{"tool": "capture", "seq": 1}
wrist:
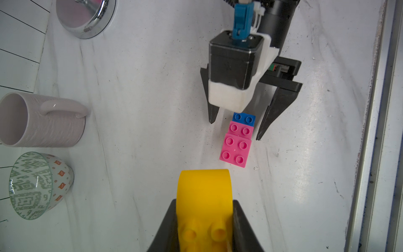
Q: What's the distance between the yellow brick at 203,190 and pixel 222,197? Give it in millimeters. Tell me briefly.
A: roughly 11 mm
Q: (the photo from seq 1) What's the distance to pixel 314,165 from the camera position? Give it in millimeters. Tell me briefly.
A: 213 mm.
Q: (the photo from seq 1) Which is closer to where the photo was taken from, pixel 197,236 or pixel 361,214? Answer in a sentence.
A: Pixel 197,236 is nearer the lens.
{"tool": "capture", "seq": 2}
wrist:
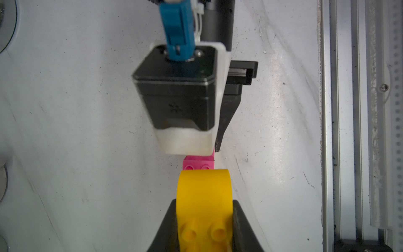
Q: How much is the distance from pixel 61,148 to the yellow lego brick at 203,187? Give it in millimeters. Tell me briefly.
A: Looks like 277 mm.
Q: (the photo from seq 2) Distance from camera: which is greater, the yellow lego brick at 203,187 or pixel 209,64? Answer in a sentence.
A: That would be the yellow lego brick at 203,187.
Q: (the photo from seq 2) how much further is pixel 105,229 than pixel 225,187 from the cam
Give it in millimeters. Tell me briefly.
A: Estimated 140 mm.
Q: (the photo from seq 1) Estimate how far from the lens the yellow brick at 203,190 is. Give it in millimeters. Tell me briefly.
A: Roughly 83 mm.
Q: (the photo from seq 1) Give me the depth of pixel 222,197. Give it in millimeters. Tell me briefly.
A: About 81 mm from the camera.
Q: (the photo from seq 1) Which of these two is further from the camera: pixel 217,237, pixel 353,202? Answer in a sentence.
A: Pixel 353,202, it's more distant.
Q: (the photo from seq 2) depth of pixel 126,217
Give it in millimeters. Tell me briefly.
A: Maybe 221 mm.
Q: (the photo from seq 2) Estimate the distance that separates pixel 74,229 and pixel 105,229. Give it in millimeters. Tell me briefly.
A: Estimated: 53 mm.
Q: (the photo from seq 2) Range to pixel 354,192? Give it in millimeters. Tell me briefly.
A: 204 mm, roughly.
